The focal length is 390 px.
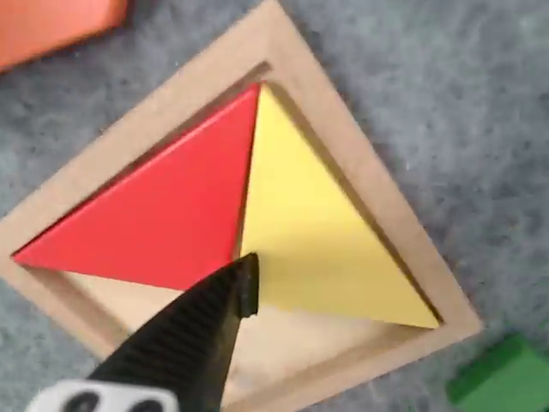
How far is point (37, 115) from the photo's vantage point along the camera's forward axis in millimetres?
125

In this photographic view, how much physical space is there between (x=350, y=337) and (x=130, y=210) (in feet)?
0.312

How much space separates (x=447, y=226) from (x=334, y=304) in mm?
47

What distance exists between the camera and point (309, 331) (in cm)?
15.2

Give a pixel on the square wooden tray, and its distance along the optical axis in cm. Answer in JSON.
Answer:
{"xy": [343, 112], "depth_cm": 10.6}

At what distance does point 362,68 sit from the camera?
4.41 inches

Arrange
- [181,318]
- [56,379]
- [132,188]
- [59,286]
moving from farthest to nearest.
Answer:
[56,379], [59,286], [132,188], [181,318]

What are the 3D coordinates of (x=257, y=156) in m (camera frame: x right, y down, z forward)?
(-0.004, -0.013, 0.113)

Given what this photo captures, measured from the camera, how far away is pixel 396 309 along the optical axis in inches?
5.31

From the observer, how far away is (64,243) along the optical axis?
0.128 meters

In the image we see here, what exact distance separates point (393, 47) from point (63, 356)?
0.173m

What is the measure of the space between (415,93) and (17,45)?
4.50 inches

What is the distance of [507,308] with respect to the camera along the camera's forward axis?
0.490ft

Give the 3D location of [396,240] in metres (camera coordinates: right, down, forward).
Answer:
(0.041, 0.012, 0.125)

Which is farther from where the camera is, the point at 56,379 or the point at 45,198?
the point at 56,379

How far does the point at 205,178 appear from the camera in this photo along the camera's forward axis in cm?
11.7

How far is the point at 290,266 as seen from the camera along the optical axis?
0.130m

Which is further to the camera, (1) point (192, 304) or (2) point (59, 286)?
(2) point (59, 286)
